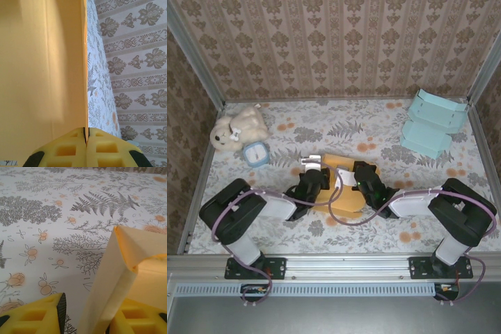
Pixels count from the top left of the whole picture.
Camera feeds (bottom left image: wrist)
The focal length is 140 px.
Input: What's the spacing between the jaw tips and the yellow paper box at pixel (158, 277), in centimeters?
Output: 6.1 cm.
